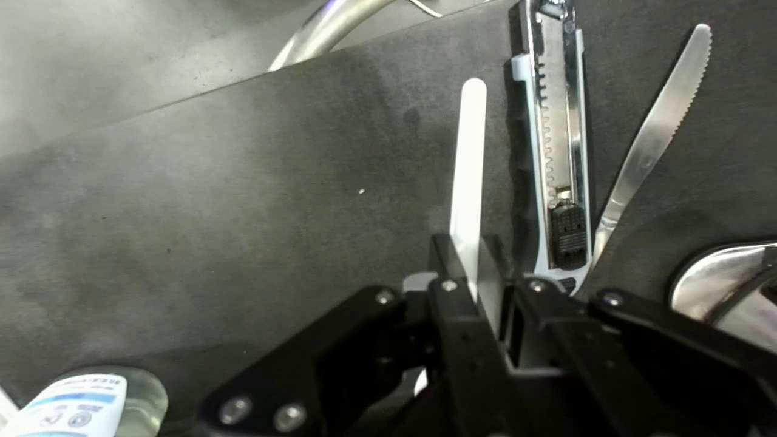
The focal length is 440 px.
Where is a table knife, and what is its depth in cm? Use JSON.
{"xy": [653, 134], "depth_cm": 23.3}
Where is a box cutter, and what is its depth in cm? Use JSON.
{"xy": [562, 139], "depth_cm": 21.6}
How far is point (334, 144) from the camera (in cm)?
23.2
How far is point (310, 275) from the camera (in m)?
0.258
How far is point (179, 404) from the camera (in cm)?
29.0
